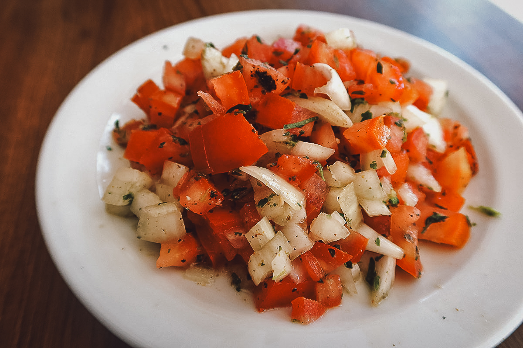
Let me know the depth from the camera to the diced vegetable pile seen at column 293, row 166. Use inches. Depth: 5.8 in.
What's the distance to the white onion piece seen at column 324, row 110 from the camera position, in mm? It's about 158 mm away.
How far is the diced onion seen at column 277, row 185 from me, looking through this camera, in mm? Estimated at 141 mm.
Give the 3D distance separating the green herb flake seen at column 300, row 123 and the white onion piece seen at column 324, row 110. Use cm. ~1.0 cm
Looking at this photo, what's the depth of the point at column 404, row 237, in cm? Depth: 15.3 cm.
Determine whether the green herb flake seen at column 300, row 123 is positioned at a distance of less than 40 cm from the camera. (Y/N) Y.
